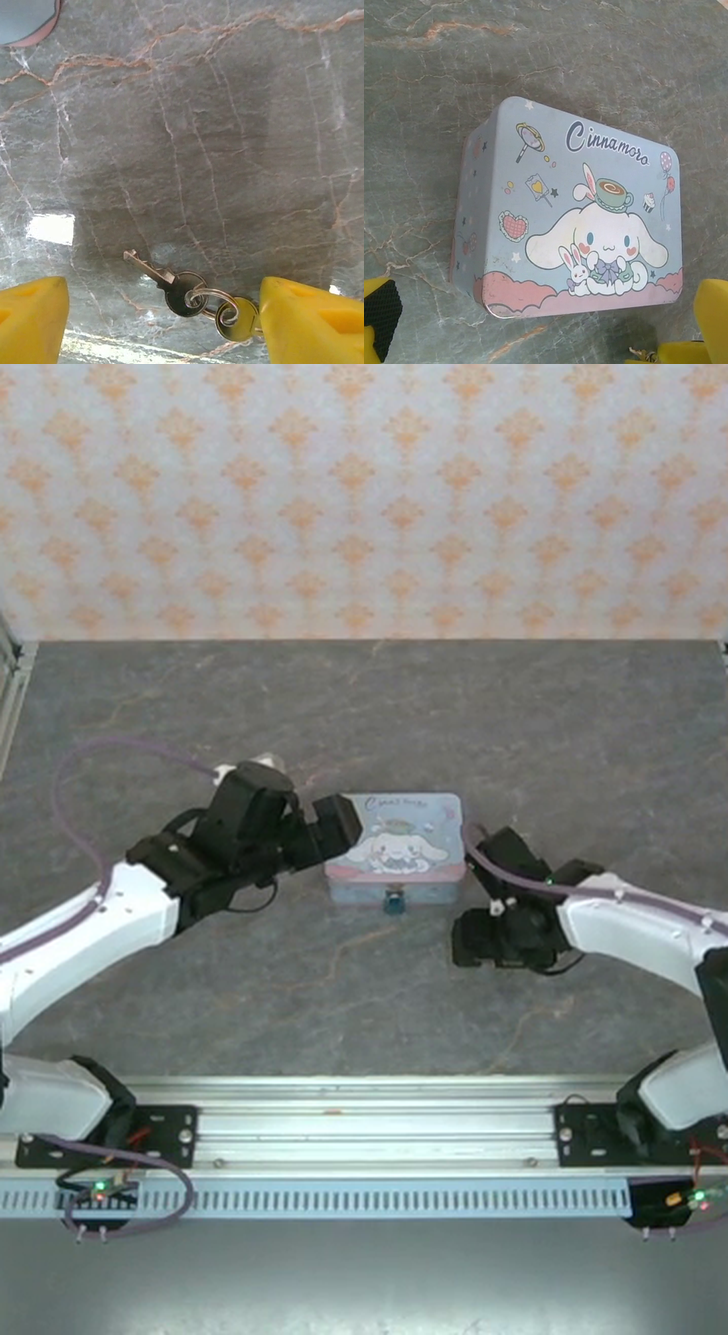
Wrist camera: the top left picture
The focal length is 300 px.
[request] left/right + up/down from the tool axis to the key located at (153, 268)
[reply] Move the gripper 0.3 cm left and 0.4 cm up.
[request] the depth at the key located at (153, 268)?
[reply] Somewhere near 9.7 cm.
